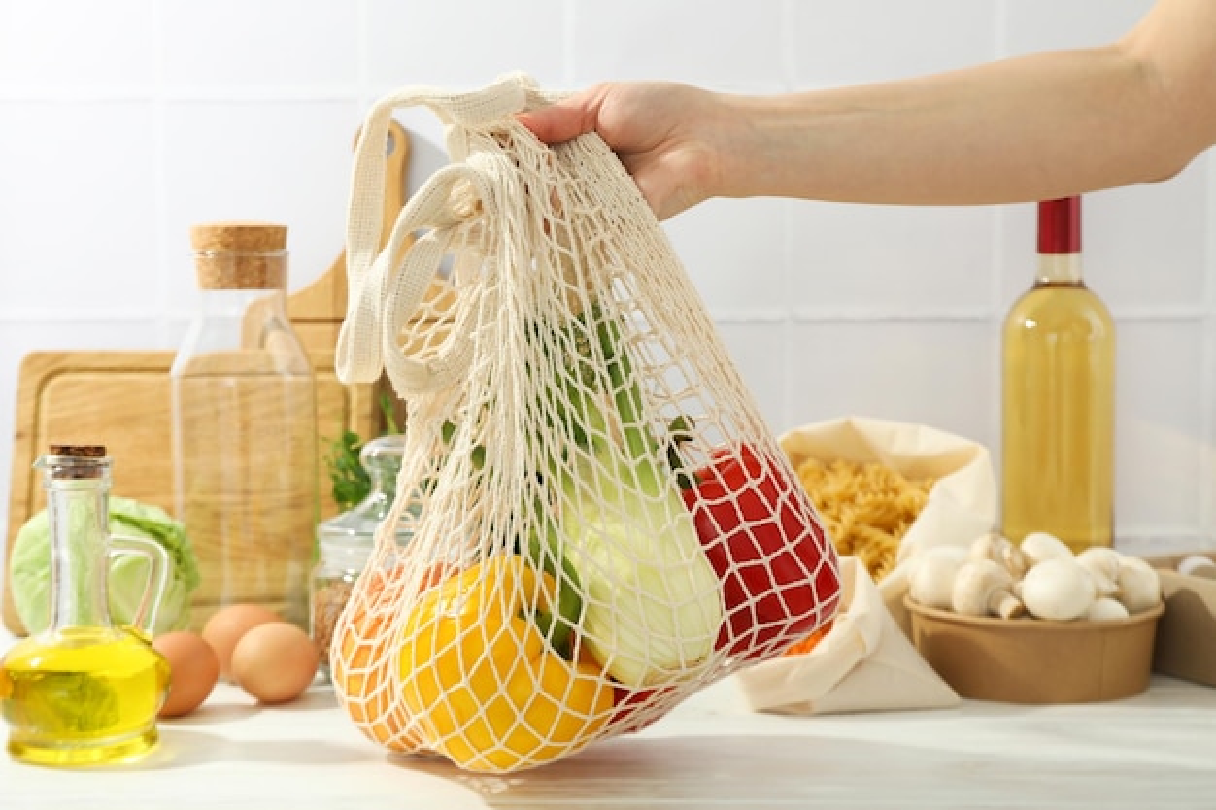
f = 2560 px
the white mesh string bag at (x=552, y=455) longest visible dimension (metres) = 0.4
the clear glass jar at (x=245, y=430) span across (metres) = 0.1
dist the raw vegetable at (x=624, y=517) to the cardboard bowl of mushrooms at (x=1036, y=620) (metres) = 0.4
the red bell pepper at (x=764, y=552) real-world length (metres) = 0.1
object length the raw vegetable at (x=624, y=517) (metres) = 0.2
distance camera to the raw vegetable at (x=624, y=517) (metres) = 1.4
